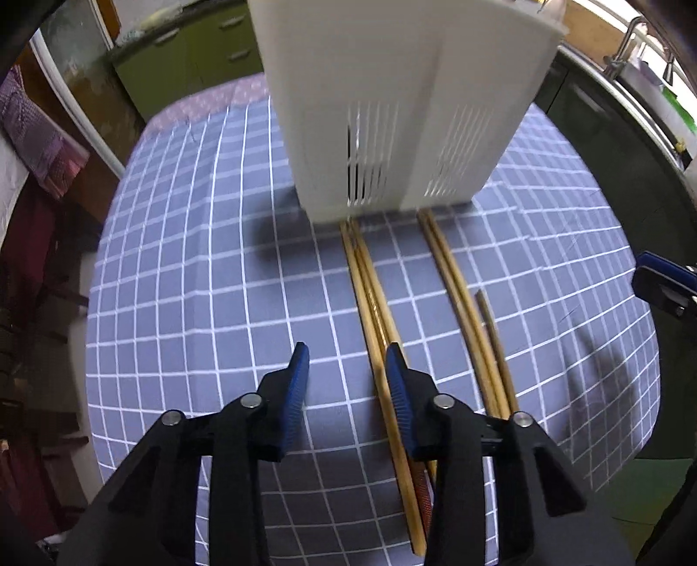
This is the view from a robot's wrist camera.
Of the surface at column 161, row 250 and the surface at column 473, row 397, the shallower in depth is the surface at column 473, row 397.
Measured from the camera, the surface at column 388, row 459 is 5.3 inches away.
From where the picture was taken, the surface at column 410, row 103 is about 3.9 inches away.
The camera sees the surface at column 262, row 107 at a depth of 9.8 inches.
Along the camera's viewing axis, the surface at column 215, row 321 is 6.5 inches out.
As the crow flies, the surface at column 215, row 321 to the surface at column 161, row 250 is 3.5 inches.
Measured from the camera, the surface at column 548, row 257 is 7.0 inches away.
